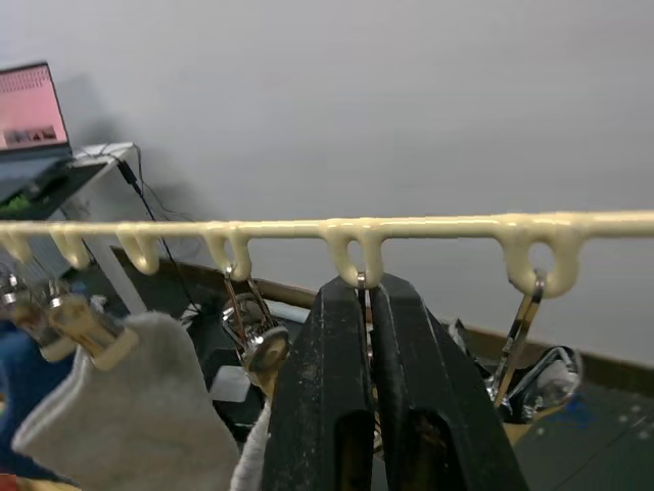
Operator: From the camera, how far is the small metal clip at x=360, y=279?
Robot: 8.9 cm
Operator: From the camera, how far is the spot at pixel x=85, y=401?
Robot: 16.9 cm
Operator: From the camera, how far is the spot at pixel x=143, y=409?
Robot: 19.0 cm
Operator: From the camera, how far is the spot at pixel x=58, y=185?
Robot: 91.7 cm
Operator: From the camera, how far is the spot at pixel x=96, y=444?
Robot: 18.0 cm
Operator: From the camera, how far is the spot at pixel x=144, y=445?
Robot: 19.7 cm
